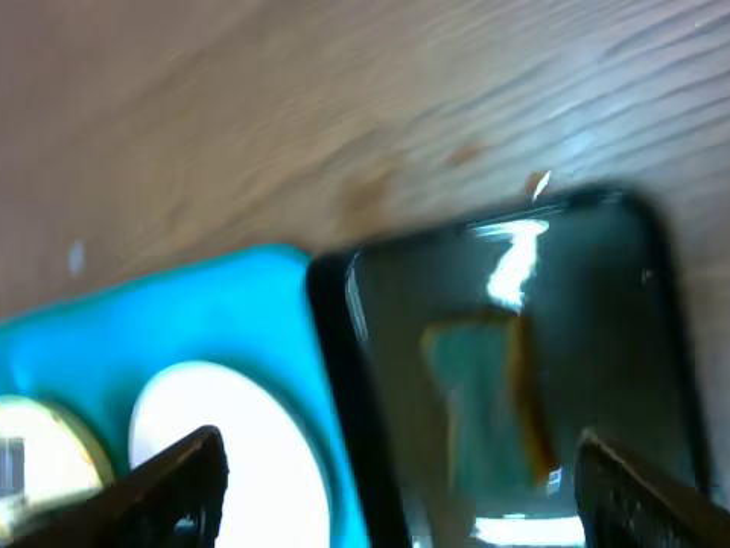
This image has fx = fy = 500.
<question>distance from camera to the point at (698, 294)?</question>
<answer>22.3cm or so.</answer>
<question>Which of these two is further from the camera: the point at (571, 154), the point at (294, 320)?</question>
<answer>The farther one is the point at (294, 320).</answer>
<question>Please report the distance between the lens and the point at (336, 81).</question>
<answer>Estimated at 29.7cm.</answer>
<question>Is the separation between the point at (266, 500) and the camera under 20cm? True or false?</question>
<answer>false</answer>
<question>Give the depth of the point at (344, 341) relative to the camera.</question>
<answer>Around 30.3cm.</answer>
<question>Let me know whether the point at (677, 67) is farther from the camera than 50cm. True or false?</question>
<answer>false</answer>
